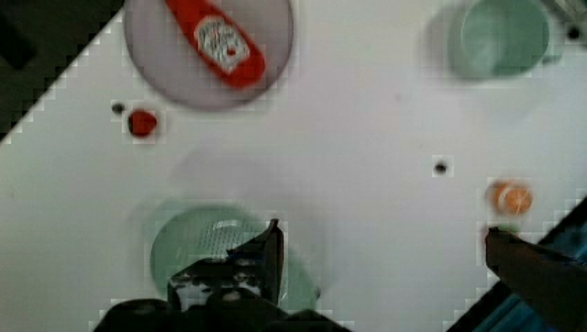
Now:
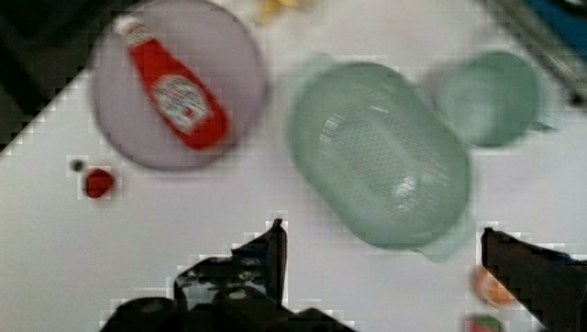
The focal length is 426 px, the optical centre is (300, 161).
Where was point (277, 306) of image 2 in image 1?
on the gripper
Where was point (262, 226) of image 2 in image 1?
hidden
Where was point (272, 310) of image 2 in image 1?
on the gripper
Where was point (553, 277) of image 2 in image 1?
on the gripper
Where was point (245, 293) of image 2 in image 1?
on the gripper
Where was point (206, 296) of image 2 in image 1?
on the gripper
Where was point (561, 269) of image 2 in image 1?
on the gripper
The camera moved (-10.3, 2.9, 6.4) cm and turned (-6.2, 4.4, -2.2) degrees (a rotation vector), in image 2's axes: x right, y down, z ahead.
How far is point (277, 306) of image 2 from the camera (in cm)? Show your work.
Match in image 1: it moves with the camera, so can't triangulate
Estimated depth ≈ 9.7 cm
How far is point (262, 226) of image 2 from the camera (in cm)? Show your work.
Match in image 1: hidden, so can't triangulate
Estimated depth ≈ 58.2 cm
